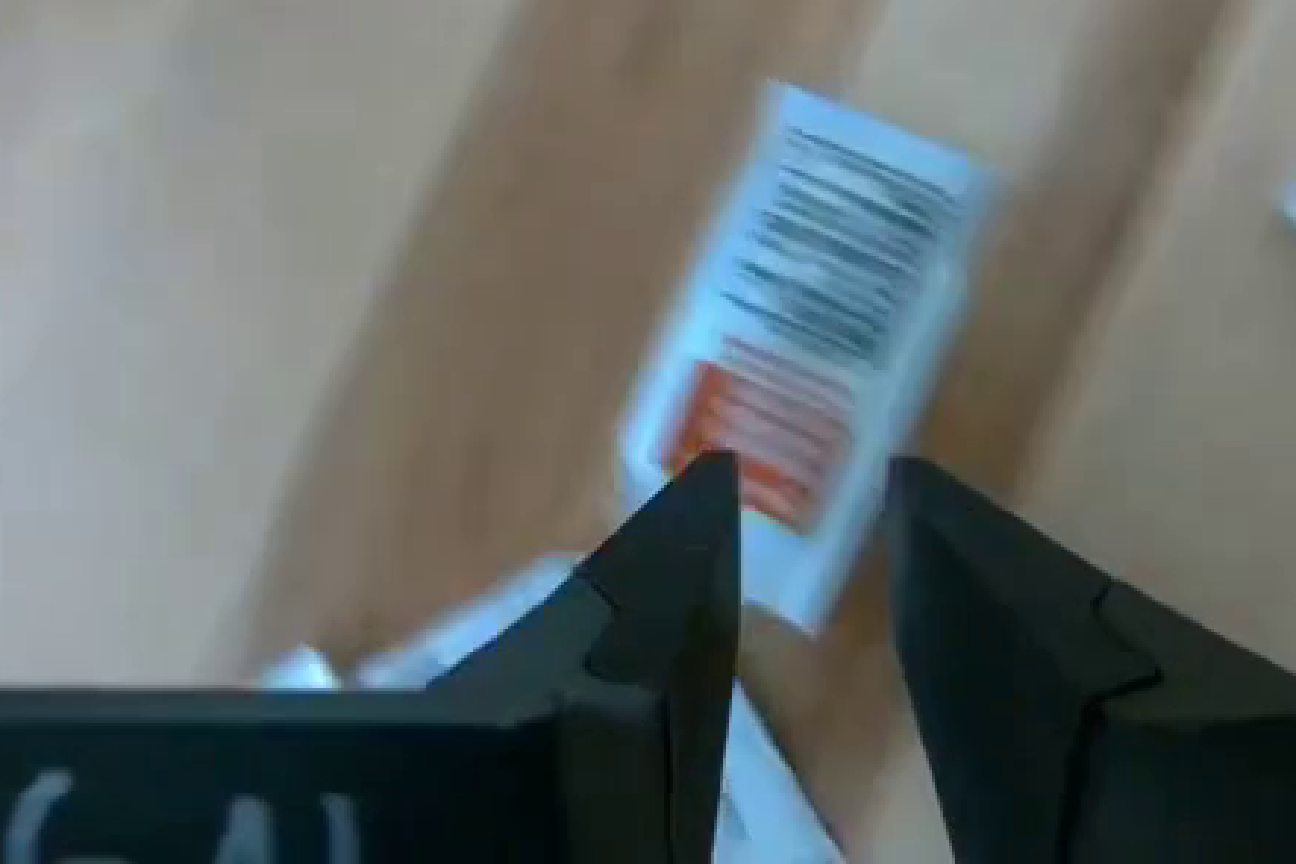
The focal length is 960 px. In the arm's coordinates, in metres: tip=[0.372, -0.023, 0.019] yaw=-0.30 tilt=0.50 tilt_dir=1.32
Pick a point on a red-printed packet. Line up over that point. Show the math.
Red-printed packet: pixel (803, 342)
Going straight down, the gripper lands at: (821, 507)
Error right in the picture: about -0.002 m
Error up in the picture: about 0.021 m
Picture right, in the arm's axes = (cos(yaw), sin(yaw)) = (cos(-0.30), sin(-0.30)) = (0.955, -0.296)
Picture up, in the arm's axes = (-sin(yaw), cos(yaw)) = (0.296, 0.955)
Move = error right * picture right + error up * picture up = -0.002 * (0.955, -0.296) + 0.021 * (0.296, 0.955) = (0.004, 0.021) m
Target = tip + move = (0.372, -0.023) + (0.004, 0.021) = (0.376, -0.002) m
Length of the move = sqrt(0.004^2 + 0.021^2) = 0.021 m
Lined up to begin with (within 0.02 m)? 0.021 >= 0.02, so no
